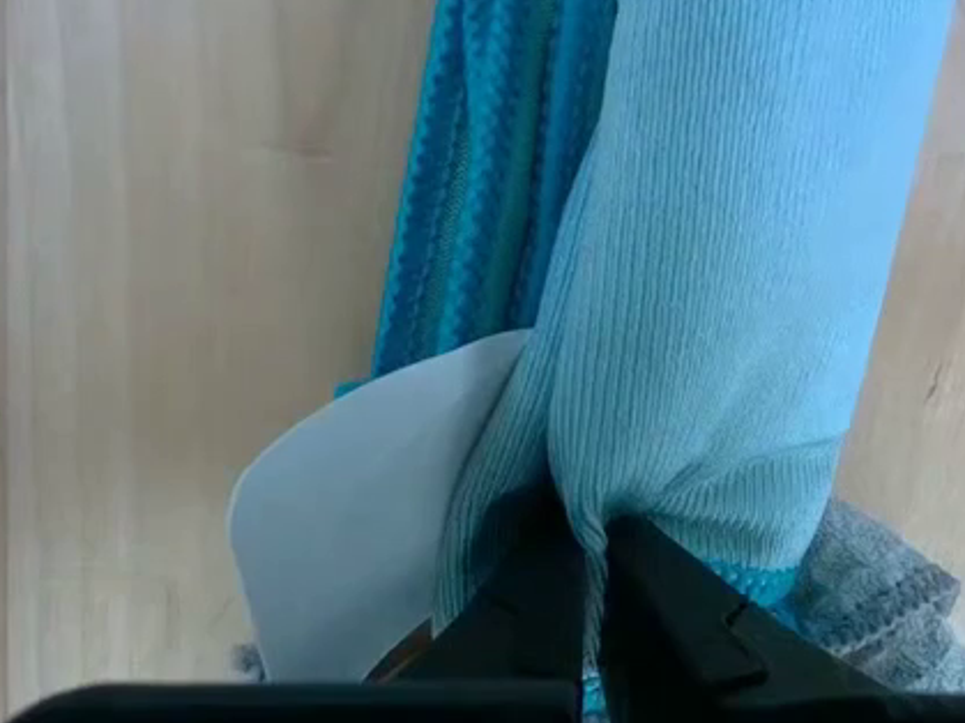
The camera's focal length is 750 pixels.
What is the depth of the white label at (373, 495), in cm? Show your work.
True span: about 2.3 cm
Edge pixels: (260, 455), (442, 520)
Span in pixels = sqrt((442 - 260)^2 + (520 - 455)^2) = 193 px
Depth = focal length * true span / span in pixels = 750 * 2.3 / 193 = 8.9 cm
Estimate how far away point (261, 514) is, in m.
0.09
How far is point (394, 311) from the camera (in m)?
0.09
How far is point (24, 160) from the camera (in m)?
0.08
